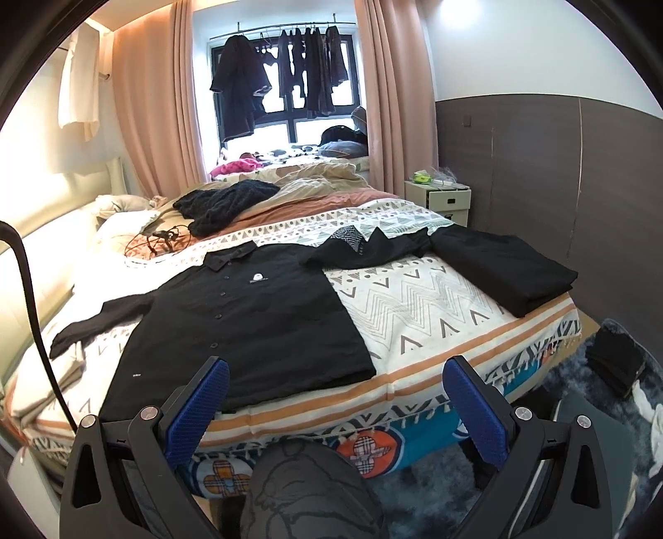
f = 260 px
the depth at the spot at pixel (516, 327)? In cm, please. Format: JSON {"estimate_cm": 40.2}
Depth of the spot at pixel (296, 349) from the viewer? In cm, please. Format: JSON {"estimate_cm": 39.9}
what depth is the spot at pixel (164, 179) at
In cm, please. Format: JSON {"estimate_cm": 146.1}
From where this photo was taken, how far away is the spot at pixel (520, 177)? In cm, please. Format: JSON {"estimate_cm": 117.8}
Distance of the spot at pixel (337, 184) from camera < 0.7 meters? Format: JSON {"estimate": false}
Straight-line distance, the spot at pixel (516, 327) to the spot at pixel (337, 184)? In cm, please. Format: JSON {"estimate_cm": 124.5}
